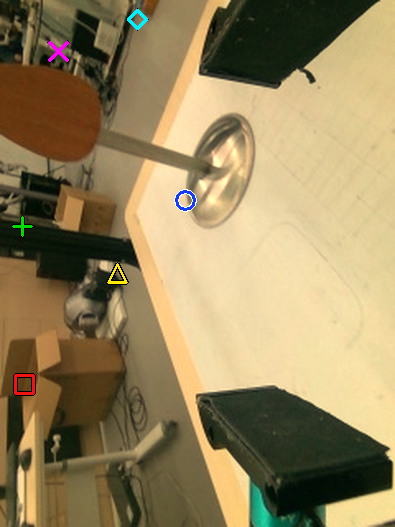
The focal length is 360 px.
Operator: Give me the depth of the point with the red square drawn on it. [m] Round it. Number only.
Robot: 2.3
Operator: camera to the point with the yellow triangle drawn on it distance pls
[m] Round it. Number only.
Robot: 2.6
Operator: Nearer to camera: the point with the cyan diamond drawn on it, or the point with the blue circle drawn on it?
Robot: point with the blue circle drawn on it
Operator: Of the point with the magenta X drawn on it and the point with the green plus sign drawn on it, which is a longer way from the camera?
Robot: point with the magenta X drawn on it
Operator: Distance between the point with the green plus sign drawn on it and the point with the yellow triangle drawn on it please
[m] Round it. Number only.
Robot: 1.3
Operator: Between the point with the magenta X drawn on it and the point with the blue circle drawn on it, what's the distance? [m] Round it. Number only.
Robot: 5.5
